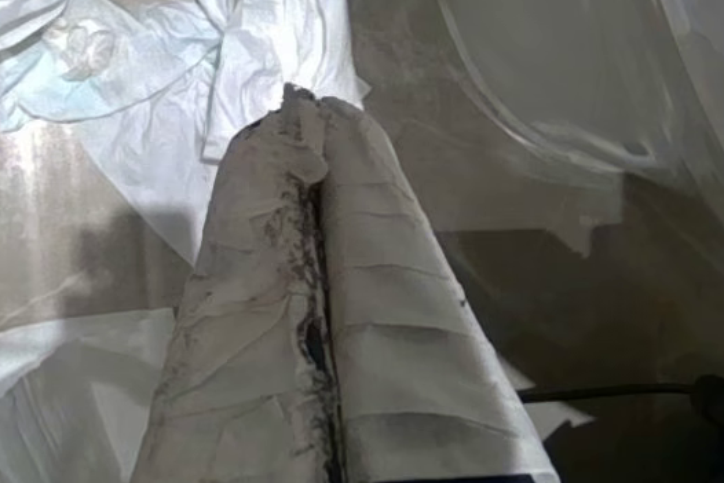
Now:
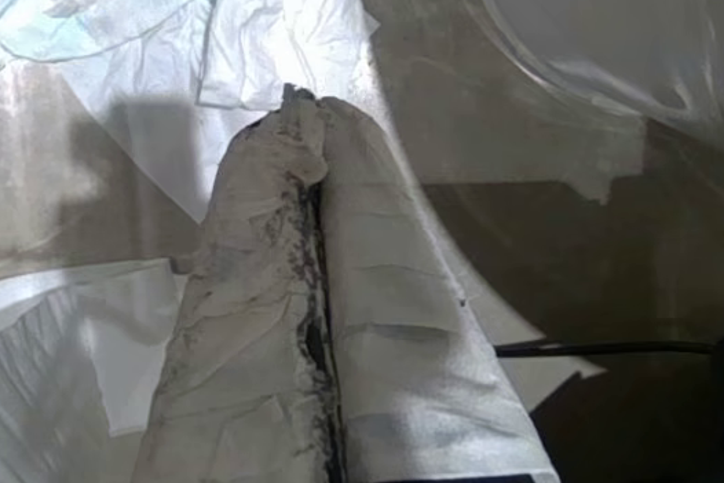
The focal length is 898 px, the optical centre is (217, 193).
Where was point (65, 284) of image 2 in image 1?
[74, 332]
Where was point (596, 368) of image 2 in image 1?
[585, 416]
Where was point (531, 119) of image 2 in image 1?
[515, 176]
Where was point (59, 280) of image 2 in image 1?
[69, 328]
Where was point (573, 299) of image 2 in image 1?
[560, 348]
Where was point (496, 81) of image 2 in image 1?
[481, 141]
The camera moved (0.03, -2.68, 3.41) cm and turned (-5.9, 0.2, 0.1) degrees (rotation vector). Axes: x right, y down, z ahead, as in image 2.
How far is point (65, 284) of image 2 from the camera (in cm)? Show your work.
Match in image 1: (74, 332)
Lens distortion: small
With the camera's turn undone = (74, 332) rotated by (5.9, -0.2, -0.1) degrees = (72, 239)
Parallax in y = 239 - 284 = -45 px
Pixels from centre = 239 - 193 = 46 px
Depth = (focal length * move down - pixels from centre * move ahead) / parallax = (898 * (-2.68) - 46 * 3.41) / (-45) = (-2406.64 - 156.86) / (-45) = -2563.5 / (-45) = 57.0 cm
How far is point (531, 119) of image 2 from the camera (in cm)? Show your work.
Match in image 1: (515, 176)
Lens distortion: small
With the camera's turn undone = (515, 176) rotated by (5.9, -0.2, -0.1) degrees = (514, 83)
Parallax in y = 83 - 119 = -36 px
Pixels from centre = 83 - 193 = -110 px
Depth = (focal length * move down - pixels from centre * move ahead) / parallax = (898 * (-2.68) - (-110) * 3.41) / (-36) = (-2406.64 - (-375.1)) / (-36) = -2031.54 / (-36) = 56.4 cm
